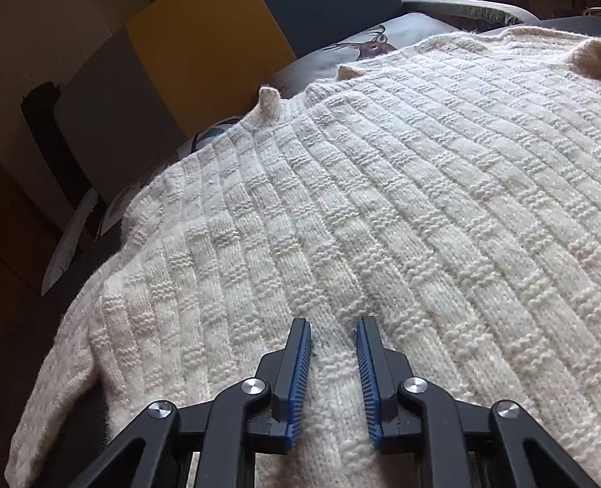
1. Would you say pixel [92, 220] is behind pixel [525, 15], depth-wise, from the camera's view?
Yes
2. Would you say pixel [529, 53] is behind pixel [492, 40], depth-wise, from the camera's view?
No
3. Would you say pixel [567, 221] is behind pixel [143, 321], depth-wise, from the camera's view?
No
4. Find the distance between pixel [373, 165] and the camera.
Approximately 18.1 cm
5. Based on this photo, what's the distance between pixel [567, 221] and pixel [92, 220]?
Approximately 104.4 cm
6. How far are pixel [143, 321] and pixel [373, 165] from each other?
Approximately 17.0 cm
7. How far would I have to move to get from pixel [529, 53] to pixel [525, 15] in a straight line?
Approximately 37.7 cm
